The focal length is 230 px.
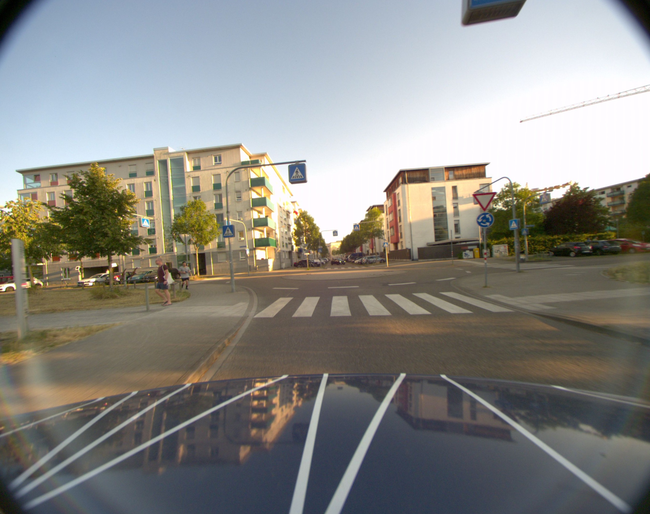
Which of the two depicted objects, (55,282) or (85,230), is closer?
(85,230)

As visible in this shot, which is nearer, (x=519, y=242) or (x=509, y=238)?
(x=519, y=242)

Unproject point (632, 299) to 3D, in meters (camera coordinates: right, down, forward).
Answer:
(8.22, 1.07, 6.12)

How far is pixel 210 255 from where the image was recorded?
33.1 m

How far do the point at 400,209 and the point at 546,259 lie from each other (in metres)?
20.8

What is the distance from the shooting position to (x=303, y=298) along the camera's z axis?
30.6ft

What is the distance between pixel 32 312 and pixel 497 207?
3483 cm

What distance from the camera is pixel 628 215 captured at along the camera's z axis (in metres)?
23.9

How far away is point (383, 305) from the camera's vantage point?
25.3 ft

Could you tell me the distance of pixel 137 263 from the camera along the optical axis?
112 ft

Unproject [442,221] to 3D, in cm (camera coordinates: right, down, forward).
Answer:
(1887, -617, 3696)

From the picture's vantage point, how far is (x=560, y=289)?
26.7ft

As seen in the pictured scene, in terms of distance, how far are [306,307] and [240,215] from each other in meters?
30.3

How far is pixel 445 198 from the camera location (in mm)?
37376

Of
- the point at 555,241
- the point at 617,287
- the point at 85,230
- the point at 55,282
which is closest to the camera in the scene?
the point at 617,287

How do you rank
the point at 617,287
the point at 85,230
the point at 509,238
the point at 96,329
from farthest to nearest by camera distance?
the point at 509,238
the point at 85,230
the point at 617,287
the point at 96,329

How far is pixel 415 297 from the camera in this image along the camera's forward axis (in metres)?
8.74

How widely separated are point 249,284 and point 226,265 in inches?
745

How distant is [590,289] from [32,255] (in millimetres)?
29360

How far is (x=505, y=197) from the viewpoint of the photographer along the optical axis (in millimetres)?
24664

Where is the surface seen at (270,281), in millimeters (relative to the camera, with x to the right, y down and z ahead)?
(-4388, 1681, 17848)

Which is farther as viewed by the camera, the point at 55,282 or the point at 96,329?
the point at 55,282

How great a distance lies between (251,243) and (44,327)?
26049 mm
